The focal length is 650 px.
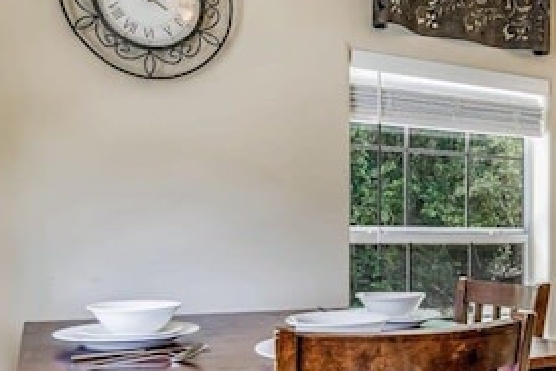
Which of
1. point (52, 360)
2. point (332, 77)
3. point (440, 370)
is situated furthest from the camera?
point (332, 77)

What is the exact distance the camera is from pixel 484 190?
2578 mm

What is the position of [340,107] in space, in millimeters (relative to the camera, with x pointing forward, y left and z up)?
(2316, -227, 272)

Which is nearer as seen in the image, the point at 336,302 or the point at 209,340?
the point at 209,340

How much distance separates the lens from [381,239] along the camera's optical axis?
2.38 metres

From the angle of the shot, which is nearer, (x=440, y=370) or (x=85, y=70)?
(x=440, y=370)

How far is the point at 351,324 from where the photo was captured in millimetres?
1513

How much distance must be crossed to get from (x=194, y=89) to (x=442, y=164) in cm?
98

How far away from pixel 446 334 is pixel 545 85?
199cm

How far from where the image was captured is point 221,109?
7.18 ft

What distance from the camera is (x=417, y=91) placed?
96.8 inches

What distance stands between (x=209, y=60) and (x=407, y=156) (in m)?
0.80

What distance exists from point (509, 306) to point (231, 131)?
1043 mm

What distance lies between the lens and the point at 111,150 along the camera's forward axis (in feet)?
6.82

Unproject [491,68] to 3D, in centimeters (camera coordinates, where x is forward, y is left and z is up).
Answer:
(256, -87, 48)

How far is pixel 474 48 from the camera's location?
2542mm

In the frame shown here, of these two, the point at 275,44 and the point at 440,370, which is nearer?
the point at 440,370

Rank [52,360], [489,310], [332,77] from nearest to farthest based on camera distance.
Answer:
[52,360]
[489,310]
[332,77]

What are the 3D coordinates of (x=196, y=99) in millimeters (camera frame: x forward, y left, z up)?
(2164, 238, 263)

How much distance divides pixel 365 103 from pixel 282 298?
0.76 m

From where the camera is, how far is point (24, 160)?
79.0 inches

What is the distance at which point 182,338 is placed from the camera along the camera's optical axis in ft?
5.28

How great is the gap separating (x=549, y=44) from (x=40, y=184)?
199 cm
